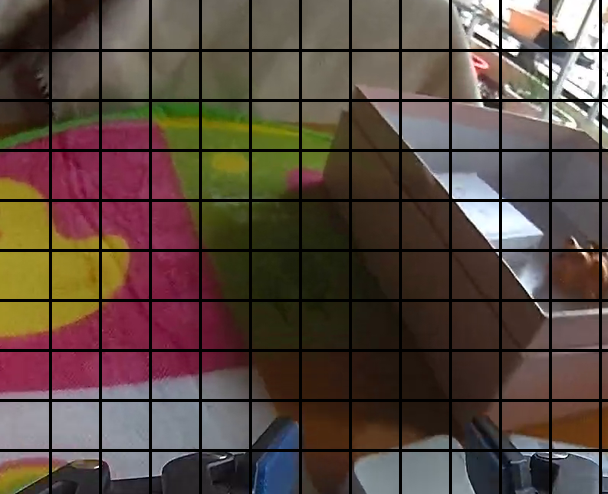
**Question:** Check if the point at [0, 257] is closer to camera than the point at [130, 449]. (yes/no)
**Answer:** No.

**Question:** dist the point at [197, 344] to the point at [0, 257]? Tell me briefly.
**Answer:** Close to 10.3 cm.

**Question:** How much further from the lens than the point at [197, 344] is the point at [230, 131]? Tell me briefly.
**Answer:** About 15.3 cm further away.

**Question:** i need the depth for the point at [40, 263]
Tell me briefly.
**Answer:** It's 24.3 cm away.

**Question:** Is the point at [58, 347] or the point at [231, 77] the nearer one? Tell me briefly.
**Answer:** Looks like the point at [58, 347].

